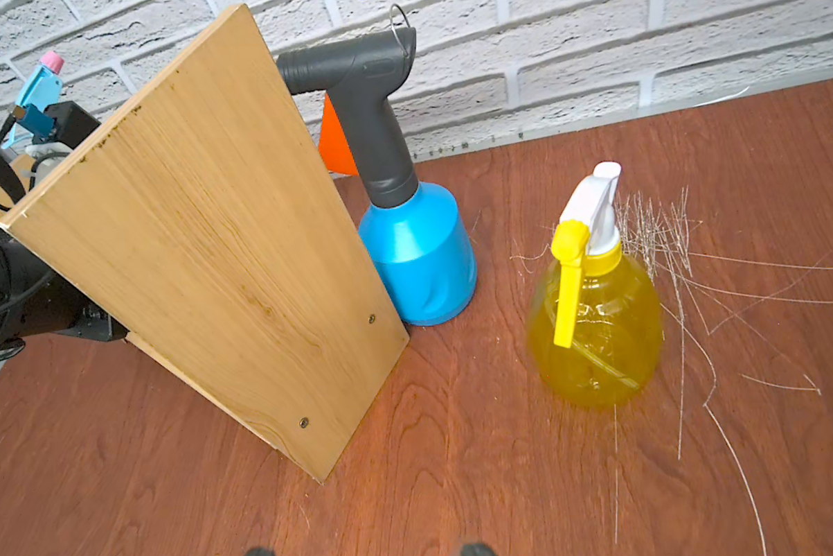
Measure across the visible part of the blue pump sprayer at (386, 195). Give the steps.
Physical size ≈ 23.4 cm
Edges: (343, 40), (422, 325)
Size in pixels = sqrt((422 - 343)^2 + (325 - 40)^2) = 296 px
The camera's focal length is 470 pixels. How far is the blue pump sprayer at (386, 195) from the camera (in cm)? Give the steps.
Depth = focal length * physical size / size in pixels = 470 * 23.4 / 296 = 37.2 cm
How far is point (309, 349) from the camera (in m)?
0.342
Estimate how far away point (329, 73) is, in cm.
30.5
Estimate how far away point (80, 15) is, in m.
0.558
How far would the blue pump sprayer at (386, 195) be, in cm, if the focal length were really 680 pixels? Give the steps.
Depth = focal length * physical size / size in pixels = 680 * 23.4 / 296 = 53.8 cm
